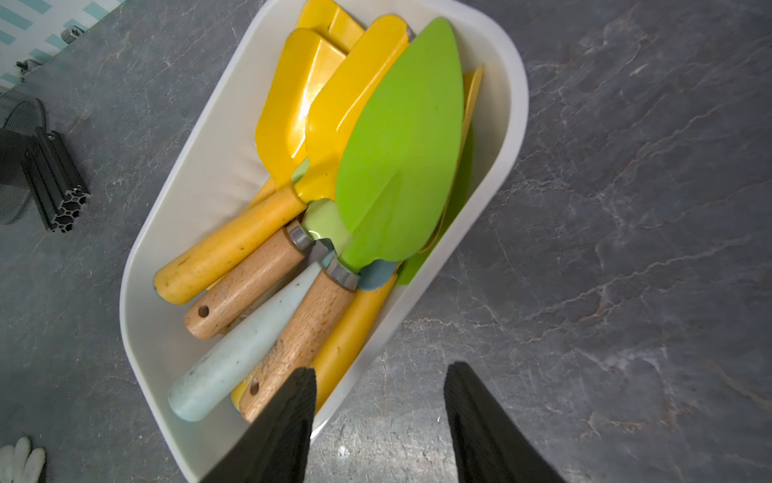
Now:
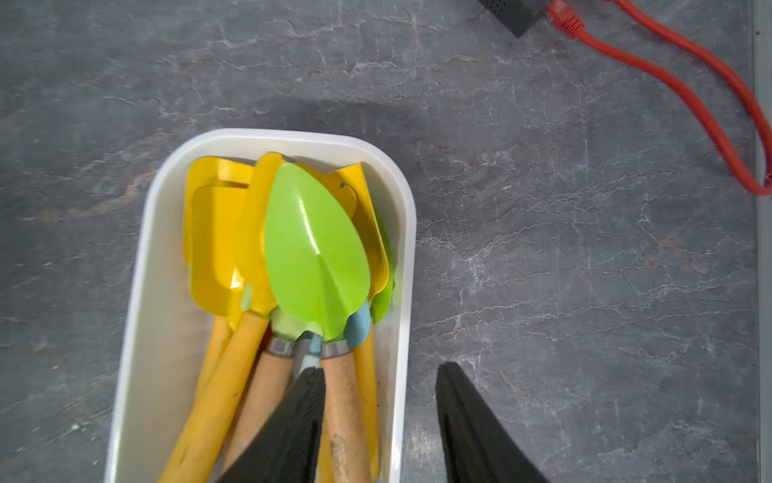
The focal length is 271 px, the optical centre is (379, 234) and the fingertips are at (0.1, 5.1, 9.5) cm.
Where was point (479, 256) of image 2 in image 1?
[616, 187]
